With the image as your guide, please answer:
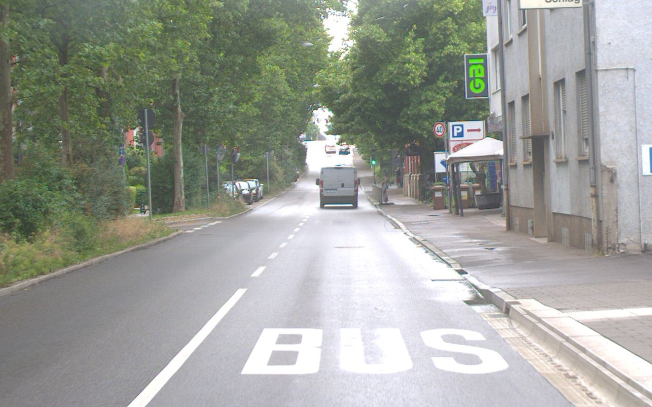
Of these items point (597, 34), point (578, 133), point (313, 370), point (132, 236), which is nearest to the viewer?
point (313, 370)

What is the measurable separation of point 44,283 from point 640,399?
1532cm

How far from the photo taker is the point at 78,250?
2911cm

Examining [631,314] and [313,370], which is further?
[631,314]

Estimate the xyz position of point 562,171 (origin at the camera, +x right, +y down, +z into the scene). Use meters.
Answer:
(4.93, -0.67, 34.39)

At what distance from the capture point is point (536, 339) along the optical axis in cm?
1576

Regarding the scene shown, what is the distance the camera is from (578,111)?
32.6 metres

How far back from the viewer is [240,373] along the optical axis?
13.1 meters

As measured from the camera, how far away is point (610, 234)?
2803 centimetres

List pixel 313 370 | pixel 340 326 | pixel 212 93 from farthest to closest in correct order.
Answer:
1. pixel 212 93
2. pixel 340 326
3. pixel 313 370

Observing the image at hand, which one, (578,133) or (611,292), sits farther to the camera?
(578,133)

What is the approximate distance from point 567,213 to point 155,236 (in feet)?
35.4

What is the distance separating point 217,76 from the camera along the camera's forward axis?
70.4 metres

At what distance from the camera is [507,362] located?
13888 mm

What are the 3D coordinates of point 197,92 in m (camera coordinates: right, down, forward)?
(-5.79, -4.97, 74.66)

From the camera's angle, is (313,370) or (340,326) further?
(340,326)

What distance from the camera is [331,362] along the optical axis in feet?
45.5

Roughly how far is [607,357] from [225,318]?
20.7 ft

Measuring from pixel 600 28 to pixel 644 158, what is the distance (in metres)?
2.53

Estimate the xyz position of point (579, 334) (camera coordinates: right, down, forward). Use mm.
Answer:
(2213, 1139, 14429)

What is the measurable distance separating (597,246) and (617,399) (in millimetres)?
19143

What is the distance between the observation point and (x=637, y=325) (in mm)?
14779

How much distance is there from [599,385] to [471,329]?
4.68 meters
